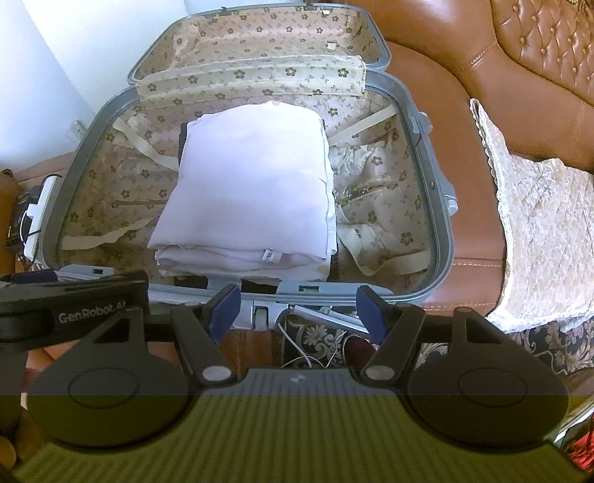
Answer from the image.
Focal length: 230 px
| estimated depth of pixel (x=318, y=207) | 28.7cm |
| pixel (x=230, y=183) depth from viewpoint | 30.0cm |
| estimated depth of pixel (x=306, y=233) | 26.8cm |
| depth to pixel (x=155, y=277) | 31.8cm |
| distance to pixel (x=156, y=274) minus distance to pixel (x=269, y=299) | 12.5cm |
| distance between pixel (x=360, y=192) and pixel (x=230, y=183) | 17.7cm |
